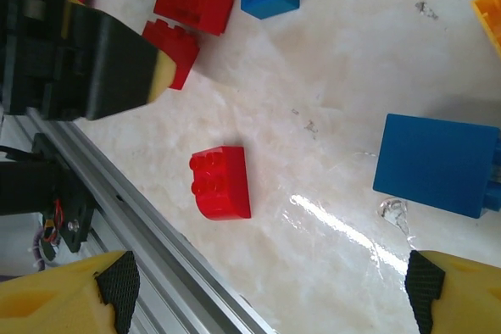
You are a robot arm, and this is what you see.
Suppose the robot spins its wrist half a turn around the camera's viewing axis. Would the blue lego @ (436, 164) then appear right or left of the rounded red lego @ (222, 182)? left
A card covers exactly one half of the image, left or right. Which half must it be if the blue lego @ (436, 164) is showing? left
